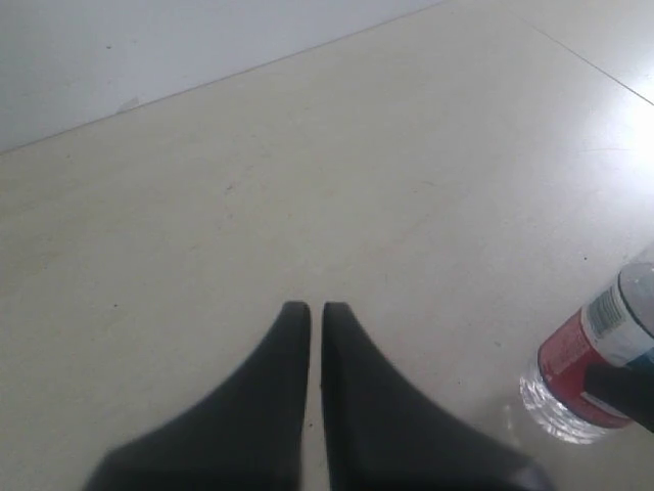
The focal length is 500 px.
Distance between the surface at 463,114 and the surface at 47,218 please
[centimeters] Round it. about 42 cm
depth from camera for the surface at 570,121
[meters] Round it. about 0.60 m
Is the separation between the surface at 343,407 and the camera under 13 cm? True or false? true
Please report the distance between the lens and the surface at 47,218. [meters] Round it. about 0.37 m
